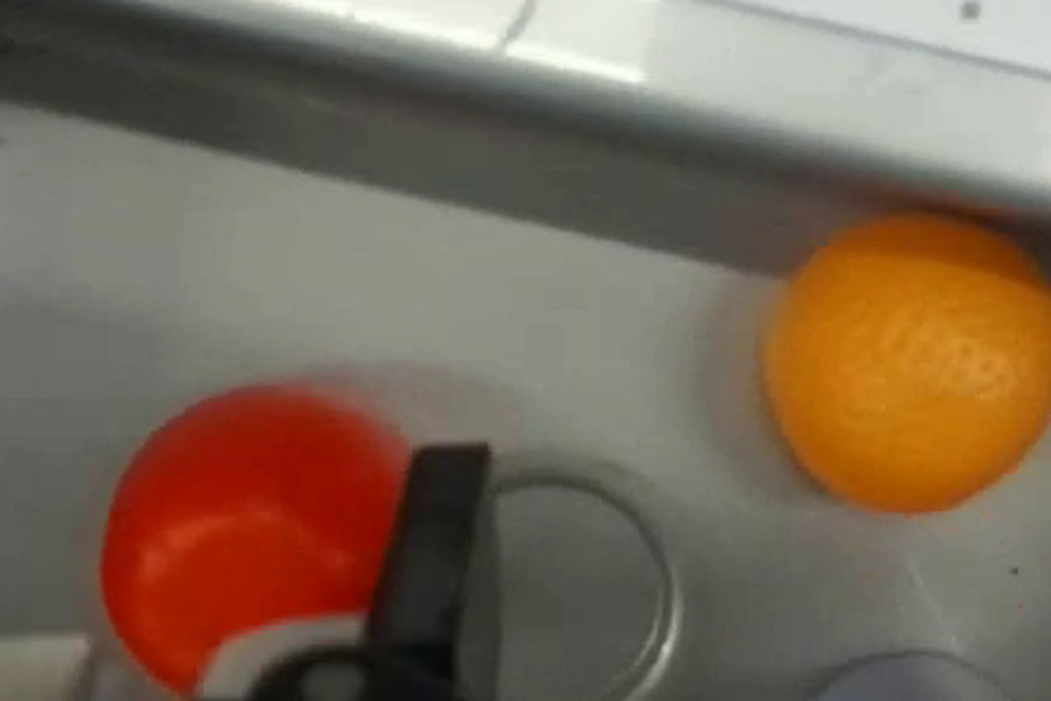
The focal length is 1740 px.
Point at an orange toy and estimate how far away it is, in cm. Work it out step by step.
Position in the image: (914, 354)
Edges: (789, 442), (1042, 274)
Apparent span = √((1042 − 789)² + (442 − 274)²) = 304 px
True span ≈ 4.1 cm
Depth = focal length × true span ÷ apparent span = 1740 × 4.1 ÷ 304 = 23.5 cm
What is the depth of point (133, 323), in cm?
26.1
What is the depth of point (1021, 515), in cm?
26.6
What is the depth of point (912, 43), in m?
0.194
